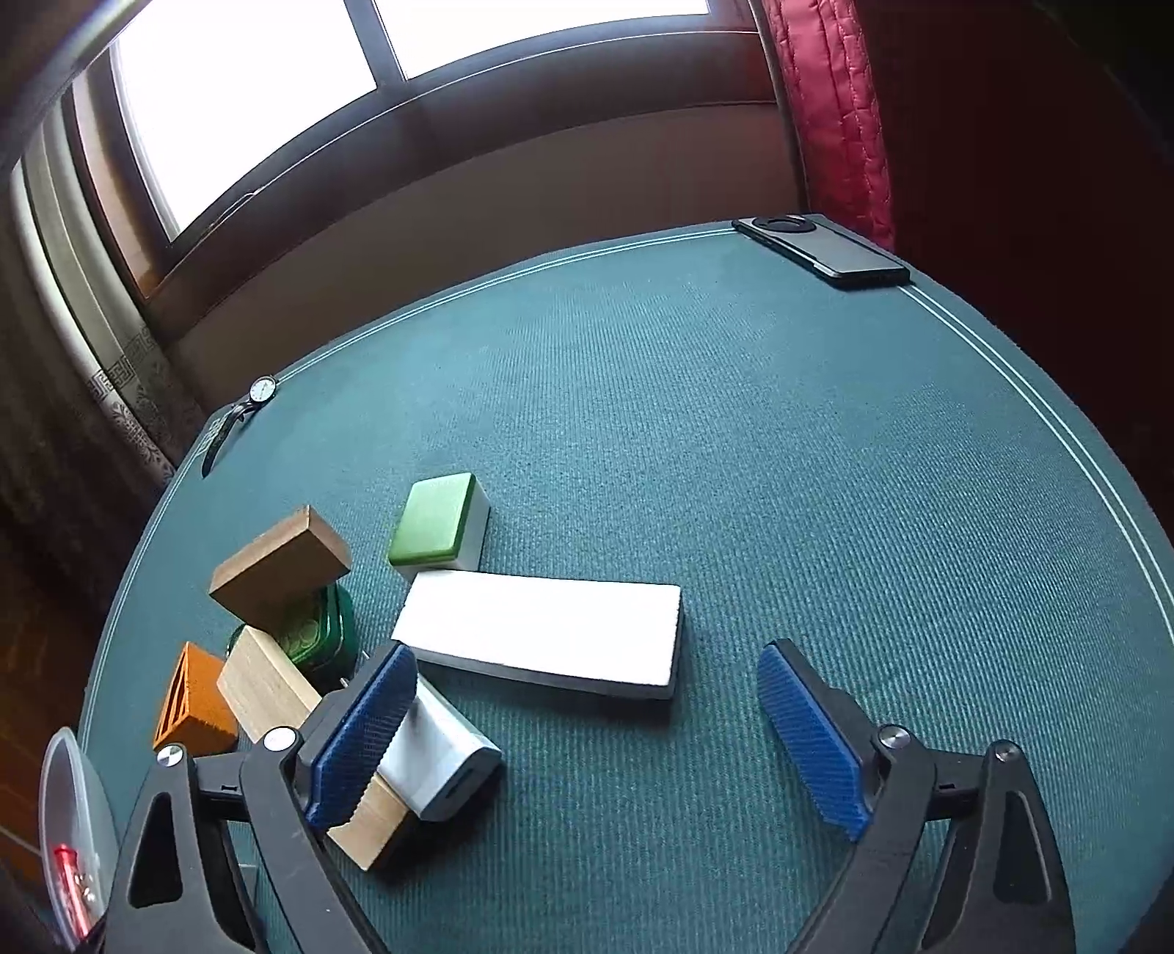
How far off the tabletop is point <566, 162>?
Around 7.2 centimetres
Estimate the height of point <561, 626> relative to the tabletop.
Around 1.9 centimetres
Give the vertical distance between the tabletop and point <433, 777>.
Around 2.1 centimetres
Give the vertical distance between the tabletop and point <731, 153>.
Around 5.1 centimetres
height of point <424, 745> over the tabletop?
Around 2.1 centimetres
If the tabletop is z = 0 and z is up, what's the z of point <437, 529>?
Around 2.0 centimetres
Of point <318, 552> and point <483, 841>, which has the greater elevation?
Point <318, 552>
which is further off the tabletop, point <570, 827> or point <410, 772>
Point <410, 772>
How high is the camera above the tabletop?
Around 12.9 centimetres
